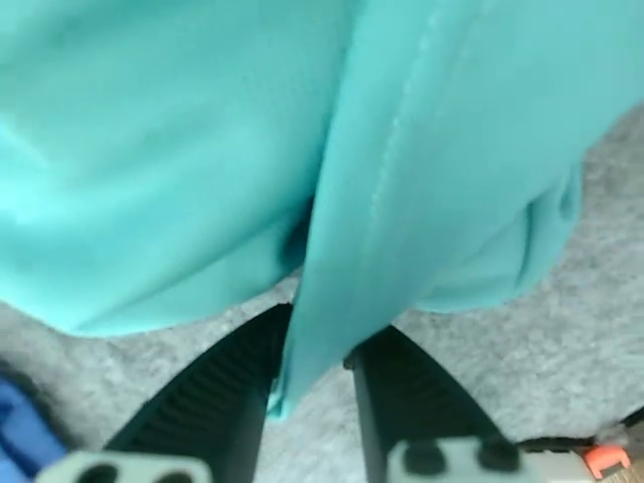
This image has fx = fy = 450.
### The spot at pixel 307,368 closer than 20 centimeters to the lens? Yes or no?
Yes

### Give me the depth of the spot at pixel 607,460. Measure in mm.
That's 215 millimeters.

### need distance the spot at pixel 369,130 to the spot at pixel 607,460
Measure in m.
Estimated: 0.215 meters.

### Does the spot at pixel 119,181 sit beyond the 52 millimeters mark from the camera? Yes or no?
Yes

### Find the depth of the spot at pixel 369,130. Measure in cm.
That's 9.6 centimeters.

